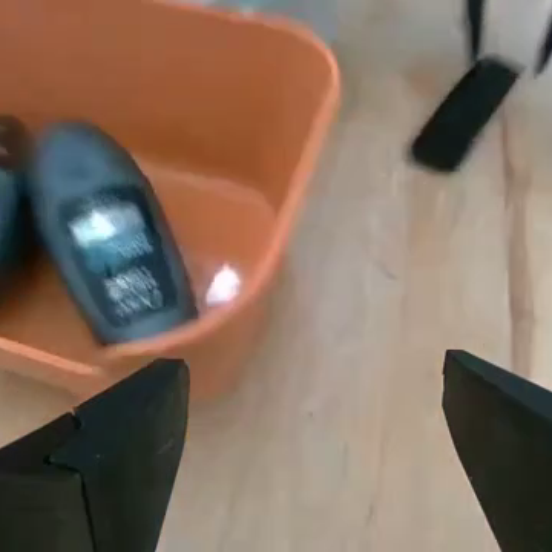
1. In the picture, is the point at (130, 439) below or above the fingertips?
Below.
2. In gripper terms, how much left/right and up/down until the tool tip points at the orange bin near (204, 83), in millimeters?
Left 36mm, then up 62mm.
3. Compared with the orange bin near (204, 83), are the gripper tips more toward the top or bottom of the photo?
Bottom.
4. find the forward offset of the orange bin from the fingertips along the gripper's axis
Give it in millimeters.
121mm.
